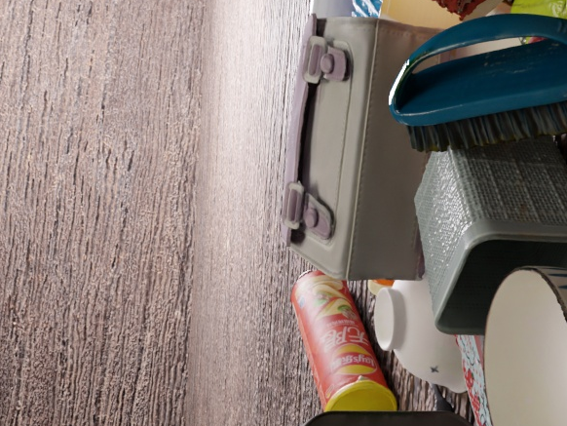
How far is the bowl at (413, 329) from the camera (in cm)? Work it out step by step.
Edge pixels: (397, 280), (454, 392)
True size across the view ≈ 10.2 cm
Size in pixels = √((454 - 397)² + (392 - 280)²) = 126 px
Focal length ≈ 890 px
Depth = focal length · true size / size in pixels = 890 · 10.2 / 126 = 72.0 cm
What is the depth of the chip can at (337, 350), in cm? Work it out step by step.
Edge pixels: (303, 273), (362, 411)
True size across the view ≈ 15.9 cm
Size in pixels = √((362 - 303)² + (411 - 273)²) = 150 px
Depth = focal length · true size / size in pixels = 890 · 15.9 / 150 = 94.3 cm
